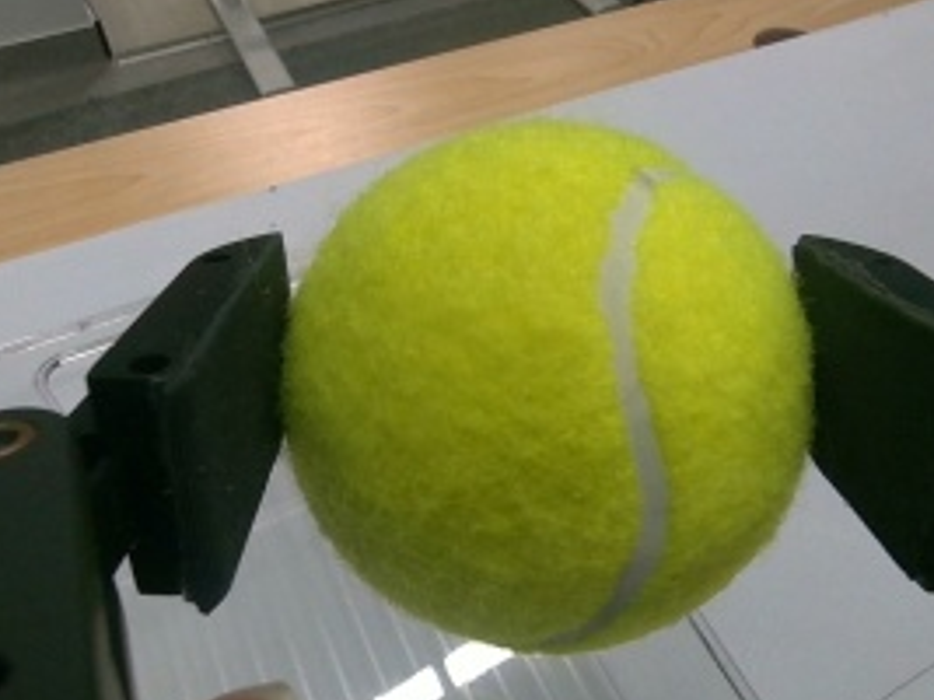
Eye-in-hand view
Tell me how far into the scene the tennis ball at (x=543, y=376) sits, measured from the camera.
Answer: The depth is 0.081 m.
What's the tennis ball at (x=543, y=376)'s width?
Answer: I'd put it at 0.068 m.
